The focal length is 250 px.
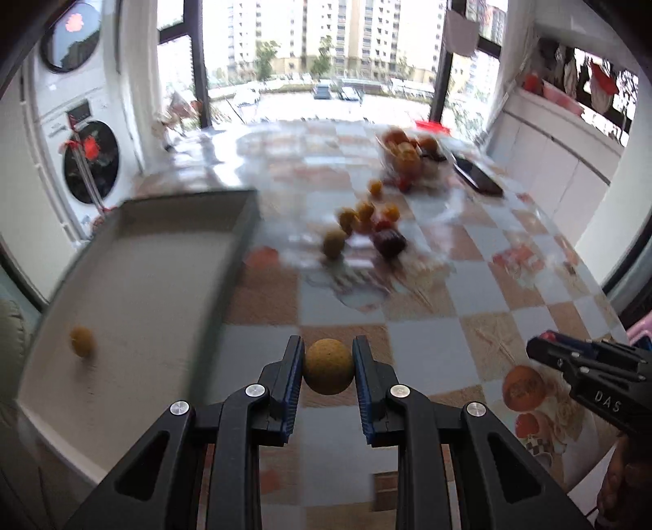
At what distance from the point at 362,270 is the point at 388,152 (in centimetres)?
20.0

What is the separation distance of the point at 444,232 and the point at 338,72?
3608 mm

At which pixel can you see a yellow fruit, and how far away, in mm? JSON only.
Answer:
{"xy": [328, 369], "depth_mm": 102}

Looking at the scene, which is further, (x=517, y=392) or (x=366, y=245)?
(x=366, y=245)

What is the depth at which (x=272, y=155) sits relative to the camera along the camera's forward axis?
395mm

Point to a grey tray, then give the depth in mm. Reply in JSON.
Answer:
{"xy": [162, 261], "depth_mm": 219}

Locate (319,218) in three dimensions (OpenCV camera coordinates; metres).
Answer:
(-0.010, -0.067, 0.273)

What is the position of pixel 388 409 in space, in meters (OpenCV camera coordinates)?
(0.020, 0.044, 0.075)

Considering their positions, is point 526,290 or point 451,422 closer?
point 451,422

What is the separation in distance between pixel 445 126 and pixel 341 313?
1877mm

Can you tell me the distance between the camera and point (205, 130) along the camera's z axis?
53.6cm

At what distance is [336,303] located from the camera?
199 millimetres

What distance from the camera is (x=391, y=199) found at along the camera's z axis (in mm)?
306

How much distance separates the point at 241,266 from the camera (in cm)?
21.9

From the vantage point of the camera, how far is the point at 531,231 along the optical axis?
0.292 m

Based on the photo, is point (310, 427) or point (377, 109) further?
point (377, 109)

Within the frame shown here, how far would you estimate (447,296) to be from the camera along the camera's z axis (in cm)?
20.7

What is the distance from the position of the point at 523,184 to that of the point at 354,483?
1910 mm

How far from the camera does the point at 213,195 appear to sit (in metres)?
0.250
